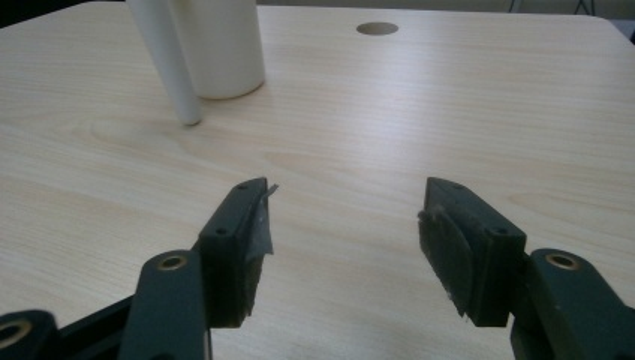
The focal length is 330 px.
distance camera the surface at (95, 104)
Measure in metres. 0.284 metres.
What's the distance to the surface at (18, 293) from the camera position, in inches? 5.9 inches.
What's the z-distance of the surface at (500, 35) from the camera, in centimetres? 35.1 centimetres.
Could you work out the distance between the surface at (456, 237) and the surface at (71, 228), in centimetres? 19.6 centimetres.
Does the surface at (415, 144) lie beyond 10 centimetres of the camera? Yep.
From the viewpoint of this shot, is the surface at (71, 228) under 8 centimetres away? Nope.
